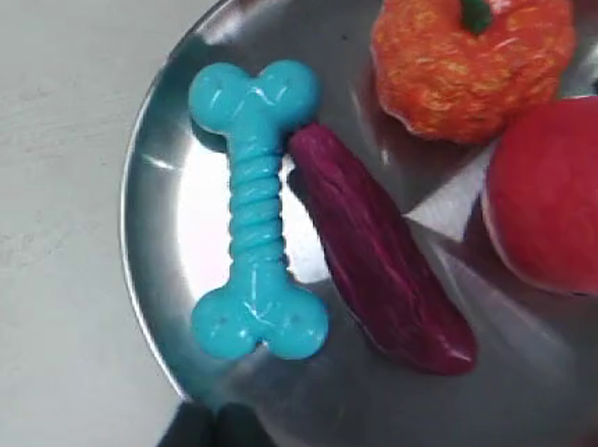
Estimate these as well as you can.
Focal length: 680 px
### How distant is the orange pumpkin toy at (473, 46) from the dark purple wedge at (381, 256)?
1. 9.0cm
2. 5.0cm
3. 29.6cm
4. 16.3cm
1.

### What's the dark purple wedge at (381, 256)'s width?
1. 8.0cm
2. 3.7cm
2.

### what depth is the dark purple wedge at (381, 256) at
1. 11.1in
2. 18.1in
1.

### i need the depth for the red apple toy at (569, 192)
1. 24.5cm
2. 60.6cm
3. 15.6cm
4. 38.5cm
1.

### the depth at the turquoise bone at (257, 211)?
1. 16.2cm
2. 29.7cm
2.

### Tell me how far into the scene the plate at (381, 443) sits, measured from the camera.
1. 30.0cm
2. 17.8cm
1.

